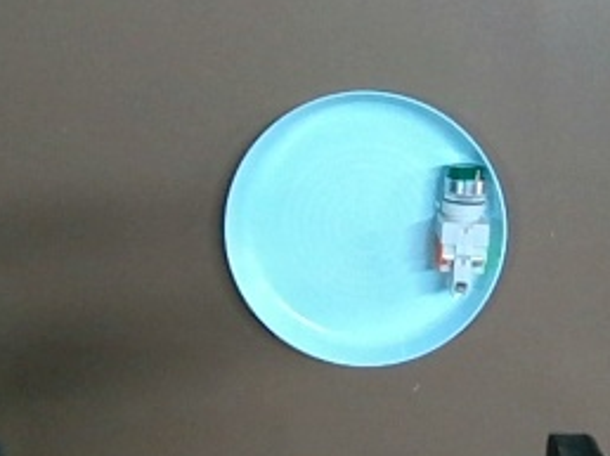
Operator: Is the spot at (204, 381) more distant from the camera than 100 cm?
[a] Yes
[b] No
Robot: [b]
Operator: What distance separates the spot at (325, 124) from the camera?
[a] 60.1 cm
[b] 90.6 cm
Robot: [a]
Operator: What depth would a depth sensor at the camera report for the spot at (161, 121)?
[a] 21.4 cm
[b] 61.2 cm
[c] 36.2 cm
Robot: [b]
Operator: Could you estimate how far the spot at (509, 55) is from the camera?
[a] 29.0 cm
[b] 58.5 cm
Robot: [b]
